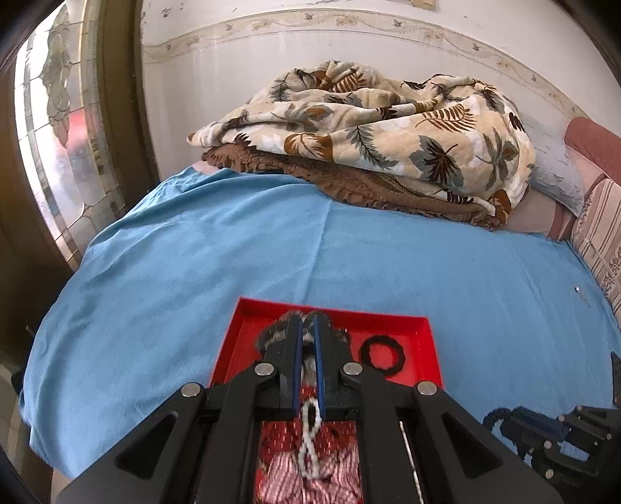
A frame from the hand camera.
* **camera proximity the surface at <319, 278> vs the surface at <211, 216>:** the surface at <319, 278>
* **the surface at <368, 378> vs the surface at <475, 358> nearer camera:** the surface at <368, 378>
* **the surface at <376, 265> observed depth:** 38.9 centimetres
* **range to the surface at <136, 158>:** 74.9 centimetres
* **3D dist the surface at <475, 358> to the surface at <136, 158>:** 122.7 centimetres
